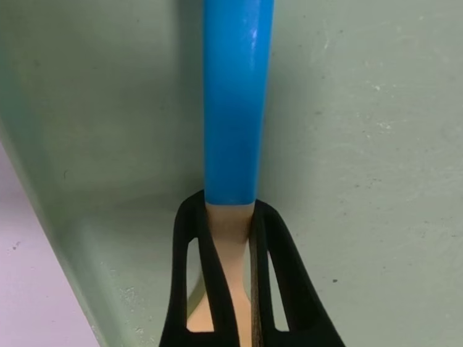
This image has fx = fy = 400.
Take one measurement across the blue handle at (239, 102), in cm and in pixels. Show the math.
Actual size ≈ 1.4 cm
Edges: (204, 102), (264, 102)
Size in the image = 264 - 204 = 60 px
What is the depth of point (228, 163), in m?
0.10
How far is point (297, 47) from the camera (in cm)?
10.0
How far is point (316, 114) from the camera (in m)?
0.11
